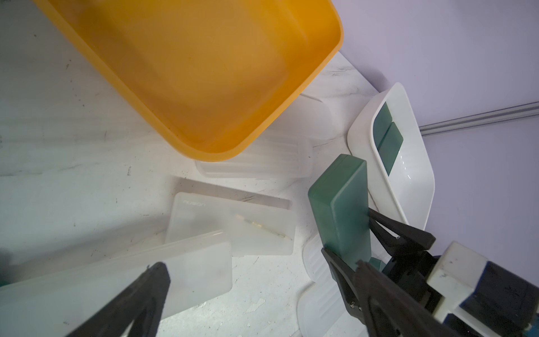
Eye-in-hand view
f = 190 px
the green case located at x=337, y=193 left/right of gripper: Right
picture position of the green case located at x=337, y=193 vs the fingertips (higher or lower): Higher
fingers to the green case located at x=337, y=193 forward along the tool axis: 4 inches
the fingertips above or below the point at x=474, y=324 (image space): Above
